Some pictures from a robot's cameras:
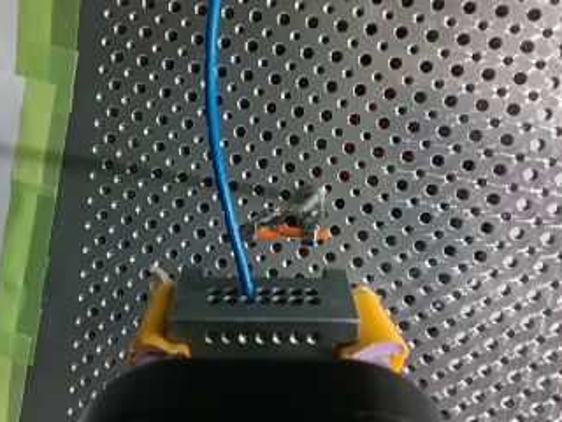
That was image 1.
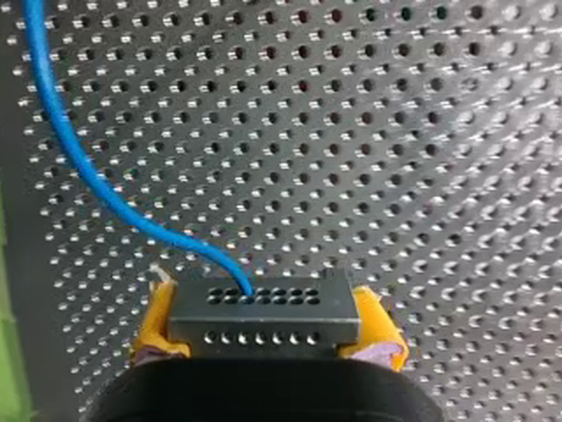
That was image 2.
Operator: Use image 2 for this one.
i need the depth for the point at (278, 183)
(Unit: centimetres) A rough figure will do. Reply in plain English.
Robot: The camera is 36 cm from the point at (278, 183).
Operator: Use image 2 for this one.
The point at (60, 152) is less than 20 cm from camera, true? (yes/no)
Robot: no
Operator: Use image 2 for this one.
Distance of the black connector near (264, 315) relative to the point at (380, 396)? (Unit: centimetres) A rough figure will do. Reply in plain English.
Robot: It comes to 4 cm.
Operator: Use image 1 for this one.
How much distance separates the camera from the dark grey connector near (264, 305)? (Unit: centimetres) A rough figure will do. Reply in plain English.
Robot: Close to 12 cm.
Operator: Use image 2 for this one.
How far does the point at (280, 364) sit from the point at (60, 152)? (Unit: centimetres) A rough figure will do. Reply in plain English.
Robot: Looks like 33 cm.
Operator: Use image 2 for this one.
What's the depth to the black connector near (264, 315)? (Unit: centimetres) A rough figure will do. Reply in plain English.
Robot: Roughly 11 cm.
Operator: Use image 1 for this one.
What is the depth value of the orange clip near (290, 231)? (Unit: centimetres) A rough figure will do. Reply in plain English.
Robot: Roughly 23 cm from the viewpoint.
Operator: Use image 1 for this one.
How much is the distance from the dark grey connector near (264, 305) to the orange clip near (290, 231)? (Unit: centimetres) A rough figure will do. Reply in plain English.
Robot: About 11 cm.
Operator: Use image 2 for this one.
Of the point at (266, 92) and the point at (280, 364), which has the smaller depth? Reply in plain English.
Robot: Pretty sure it's the point at (280, 364).
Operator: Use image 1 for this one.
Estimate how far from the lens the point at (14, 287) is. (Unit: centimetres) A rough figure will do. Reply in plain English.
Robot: 43 cm.
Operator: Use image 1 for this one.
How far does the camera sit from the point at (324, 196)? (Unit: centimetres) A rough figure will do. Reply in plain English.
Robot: Depth: 38 cm.
